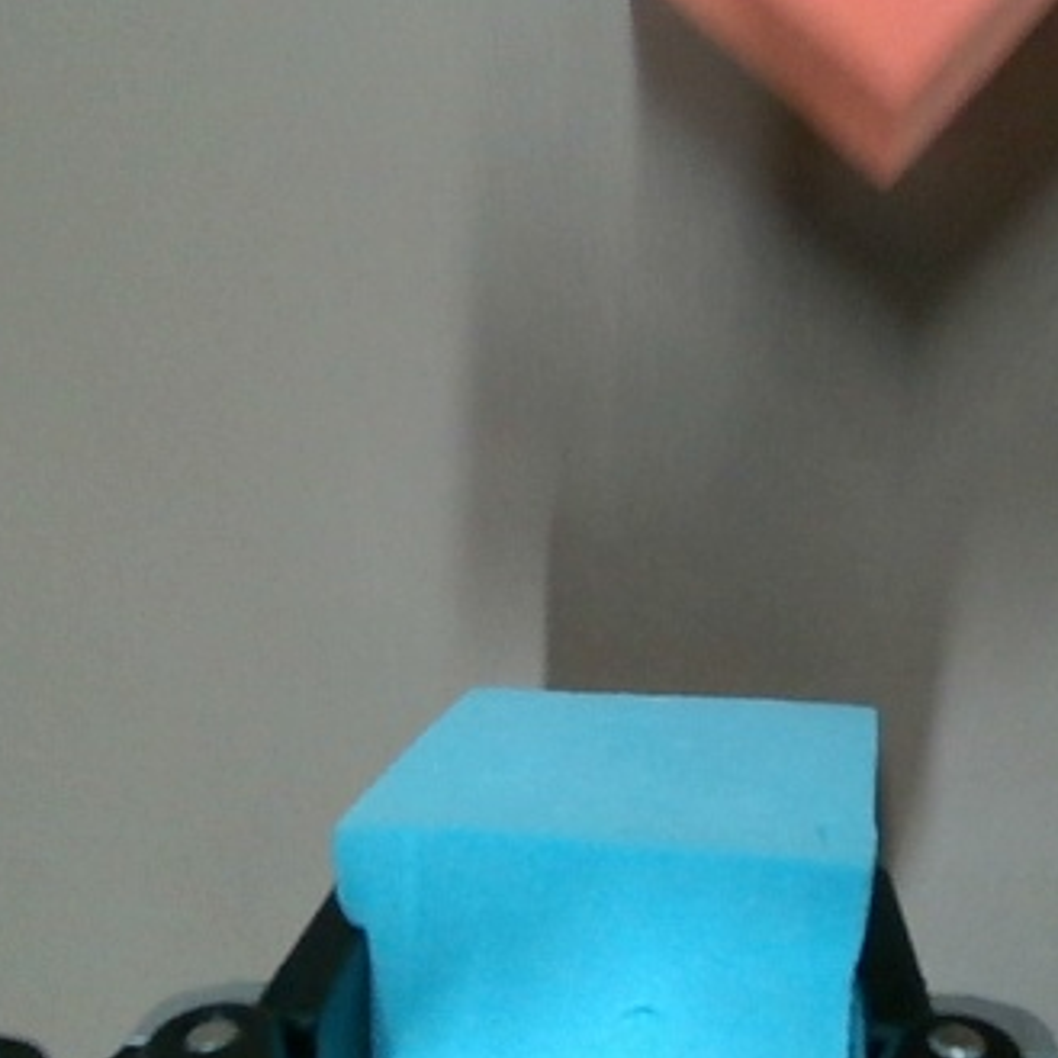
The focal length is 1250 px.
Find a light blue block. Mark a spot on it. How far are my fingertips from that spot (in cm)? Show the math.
Where the fingertips would meet: pixel (616, 964), depth: about 16.4 cm
Light blue block: pixel (609, 889), depth: about 13.2 cm
Ahead = object depth - fingertip depth = 13.2 - 16.4 = -3.2 cm
Right of the fingertips: about 0.1 cm
Down from the fingertips: about -2.0 cm
Distance = sqrt(ahead^2 + right^2 + down^2) = sqrt((-3.2)^2 + 0.1^2 + (-2.0)^2) = 3.8 cm
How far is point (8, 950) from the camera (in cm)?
24.6
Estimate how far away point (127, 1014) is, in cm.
24.3
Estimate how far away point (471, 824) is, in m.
0.14
